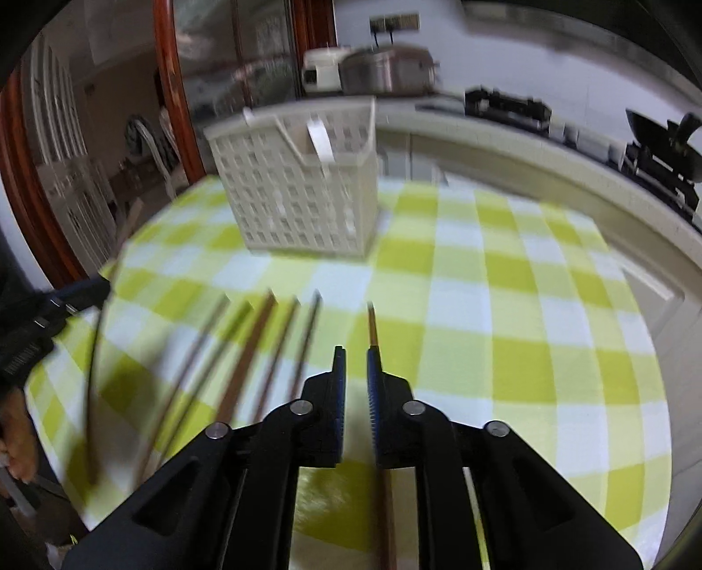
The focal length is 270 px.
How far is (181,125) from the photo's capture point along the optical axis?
0.790 m

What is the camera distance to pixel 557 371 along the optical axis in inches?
6.52

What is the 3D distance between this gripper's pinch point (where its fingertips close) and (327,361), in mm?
73

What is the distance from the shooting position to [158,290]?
0.271m

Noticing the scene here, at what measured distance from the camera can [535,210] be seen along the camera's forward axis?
0.338 metres

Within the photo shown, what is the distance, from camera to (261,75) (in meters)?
0.955

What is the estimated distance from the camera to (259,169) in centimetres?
21.8

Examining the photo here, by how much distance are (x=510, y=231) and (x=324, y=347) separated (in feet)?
0.885

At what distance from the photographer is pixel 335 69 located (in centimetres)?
78.7

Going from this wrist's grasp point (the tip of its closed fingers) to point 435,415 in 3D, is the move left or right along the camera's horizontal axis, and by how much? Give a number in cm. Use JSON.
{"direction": "right", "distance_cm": 2.4}

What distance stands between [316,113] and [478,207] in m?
0.250

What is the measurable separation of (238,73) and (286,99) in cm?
33.1

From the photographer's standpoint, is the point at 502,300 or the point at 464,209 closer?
the point at 502,300

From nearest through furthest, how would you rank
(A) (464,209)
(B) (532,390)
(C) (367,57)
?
1. (B) (532,390)
2. (A) (464,209)
3. (C) (367,57)

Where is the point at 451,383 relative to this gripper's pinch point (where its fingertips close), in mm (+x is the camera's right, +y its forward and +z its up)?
(68, 45, -30)

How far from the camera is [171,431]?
0.153 metres

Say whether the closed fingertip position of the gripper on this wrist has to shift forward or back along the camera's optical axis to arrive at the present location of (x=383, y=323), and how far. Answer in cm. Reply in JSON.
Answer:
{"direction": "forward", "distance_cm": 8.8}

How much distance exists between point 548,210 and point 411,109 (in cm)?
36.4

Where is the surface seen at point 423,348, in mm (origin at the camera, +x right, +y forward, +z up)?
(53, 198, -45)

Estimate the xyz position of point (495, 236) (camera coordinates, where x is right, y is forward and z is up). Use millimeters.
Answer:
(173, 294, 66)

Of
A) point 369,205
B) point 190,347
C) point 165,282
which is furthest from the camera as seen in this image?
point 165,282

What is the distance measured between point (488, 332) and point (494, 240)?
140 millimetres

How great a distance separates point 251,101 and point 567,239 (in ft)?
4.454

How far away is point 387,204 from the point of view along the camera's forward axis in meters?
0.358

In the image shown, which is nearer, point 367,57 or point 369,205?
point 369,205

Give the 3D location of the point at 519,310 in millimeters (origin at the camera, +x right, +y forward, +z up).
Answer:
(151, 213, -19)

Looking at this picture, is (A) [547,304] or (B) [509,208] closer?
(A) [547,304]
